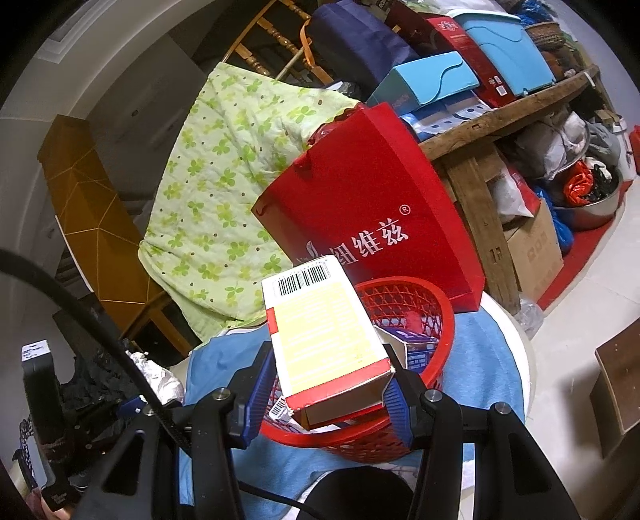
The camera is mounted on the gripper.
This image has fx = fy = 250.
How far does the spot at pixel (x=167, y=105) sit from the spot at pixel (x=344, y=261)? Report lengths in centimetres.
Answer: 348.6 cm
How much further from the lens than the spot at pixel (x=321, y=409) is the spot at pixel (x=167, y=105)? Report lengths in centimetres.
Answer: 196.8 cm
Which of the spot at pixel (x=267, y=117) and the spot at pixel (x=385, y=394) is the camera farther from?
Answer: the spot at pixel (x=267, y=117)
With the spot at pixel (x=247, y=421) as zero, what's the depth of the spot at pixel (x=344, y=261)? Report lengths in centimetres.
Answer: 31.6 cm
